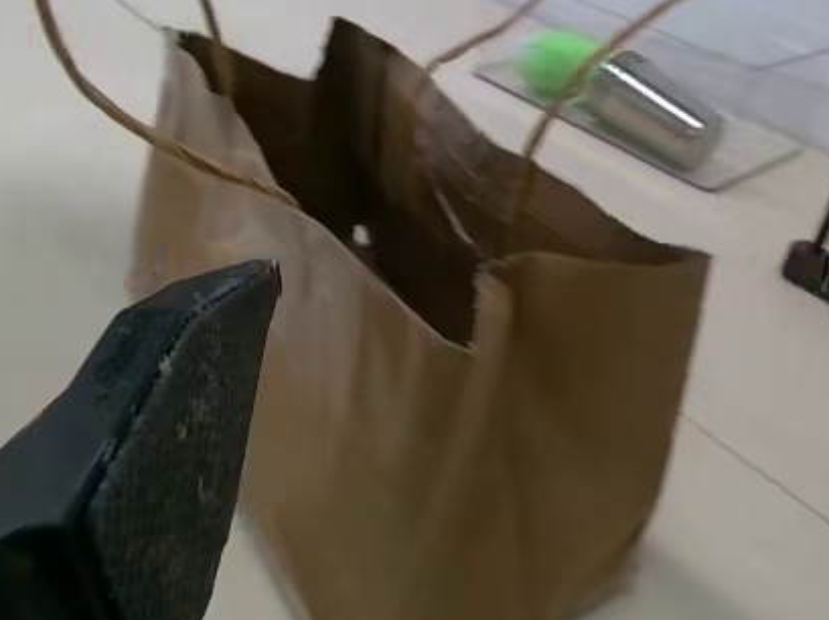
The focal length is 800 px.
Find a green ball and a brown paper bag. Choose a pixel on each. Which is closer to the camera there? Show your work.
Green ball: at (552, 61), depth ≈ 61.5 cm
Brown paper bag: at (420, 436), depth ≈ 17.4 cm
Depths: 17.4 < 61.5
Closer to the camera: brown paper bag
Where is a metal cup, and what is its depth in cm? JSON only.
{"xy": [651, 112], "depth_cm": 57.9}
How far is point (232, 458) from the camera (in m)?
0.086
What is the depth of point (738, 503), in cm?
31.3
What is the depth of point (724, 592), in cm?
27.5
